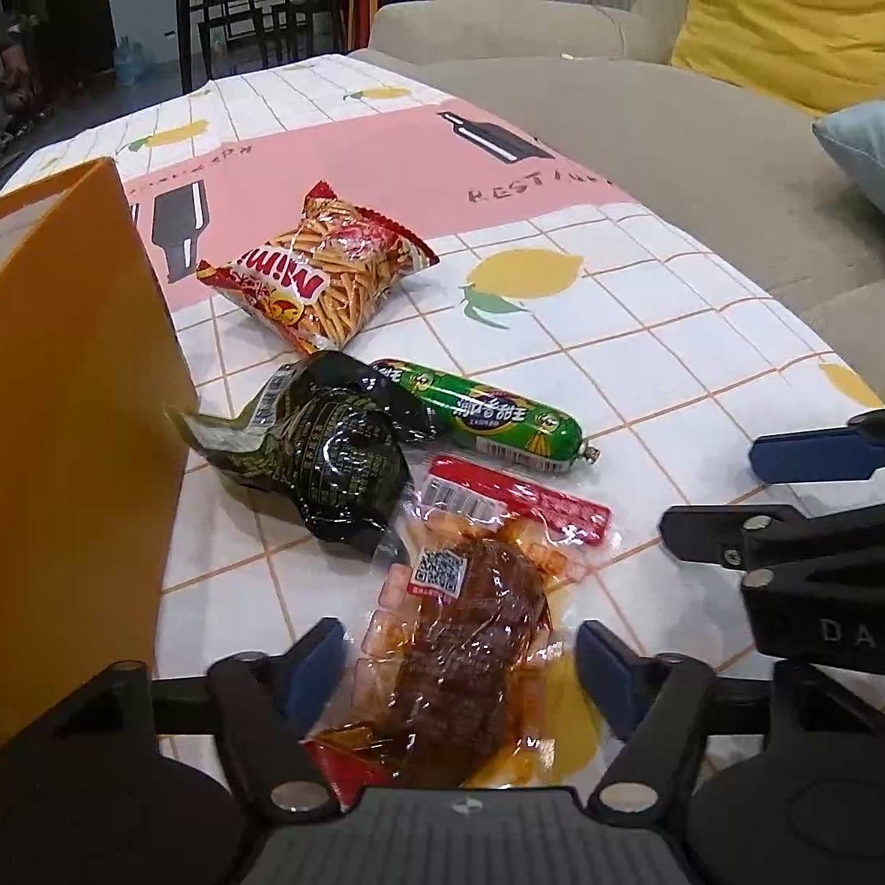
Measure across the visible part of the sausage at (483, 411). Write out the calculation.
Real span ≈ 2.1 cm
Edges: (470, 449), (492, 386)
Span in pixels = √((492 − 470)² + (449 − 386)²) = 67 px
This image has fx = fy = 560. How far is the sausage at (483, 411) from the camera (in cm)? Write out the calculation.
Depth = focal length × real span ÷ span in pixels = 560 × 2.1 ÷ 67 = 17.6 cm
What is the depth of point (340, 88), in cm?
47.0
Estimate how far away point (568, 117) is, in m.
0.410
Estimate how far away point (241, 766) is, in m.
0.066
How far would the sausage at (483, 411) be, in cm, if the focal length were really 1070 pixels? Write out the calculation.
Depth = focal length × real span ÷ span in pixels = 1070 × 2.1 ÷ 67 = 33.5 cm
